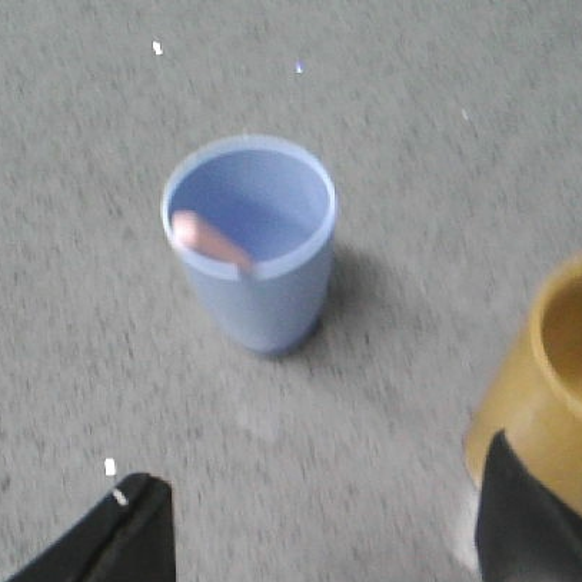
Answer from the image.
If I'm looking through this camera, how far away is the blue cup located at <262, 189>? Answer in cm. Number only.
35.4
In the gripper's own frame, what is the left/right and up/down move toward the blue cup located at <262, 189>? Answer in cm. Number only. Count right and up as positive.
[-2.7, 1.1]
